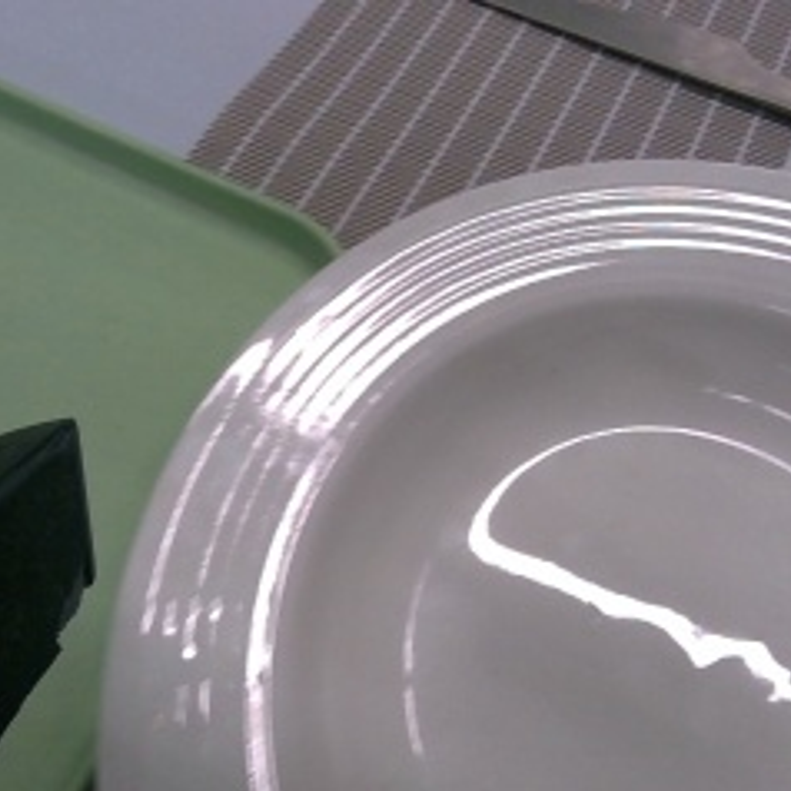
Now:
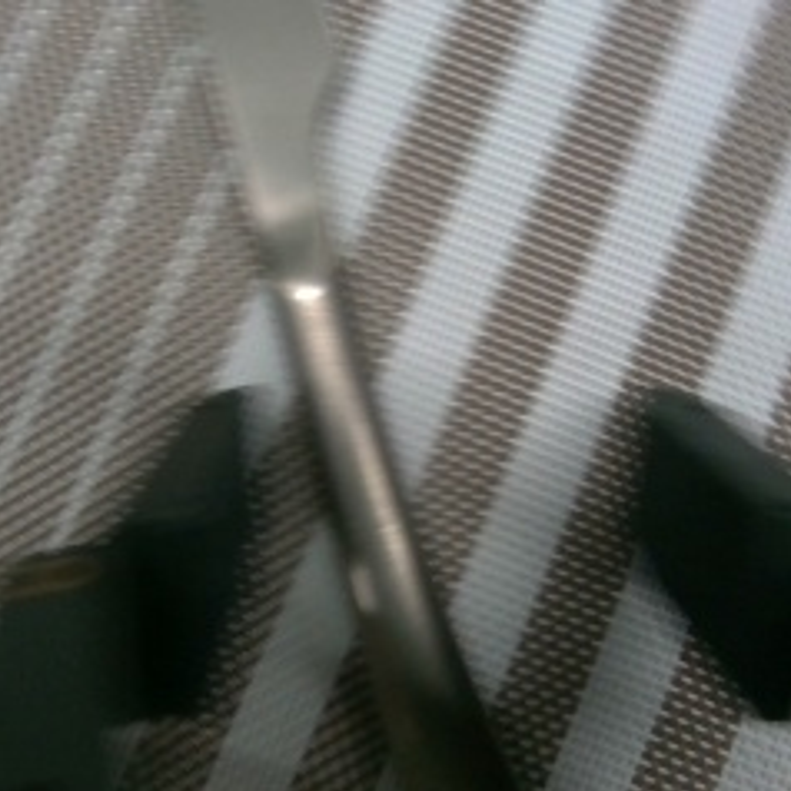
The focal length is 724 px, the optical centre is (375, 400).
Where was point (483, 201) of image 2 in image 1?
out of view
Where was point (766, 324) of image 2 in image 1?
out of view
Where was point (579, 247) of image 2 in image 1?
out of view
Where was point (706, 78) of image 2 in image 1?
out of view
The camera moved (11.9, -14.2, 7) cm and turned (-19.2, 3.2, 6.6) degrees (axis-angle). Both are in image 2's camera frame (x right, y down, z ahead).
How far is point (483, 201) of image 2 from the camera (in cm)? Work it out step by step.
Match in image 1: out of view, so can't triangulate
Depth ≈ 10.5 cm
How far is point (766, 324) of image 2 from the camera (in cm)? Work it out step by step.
Match in image 1: out of view, so can't triangulate
Depth ≈ 10.4 cm
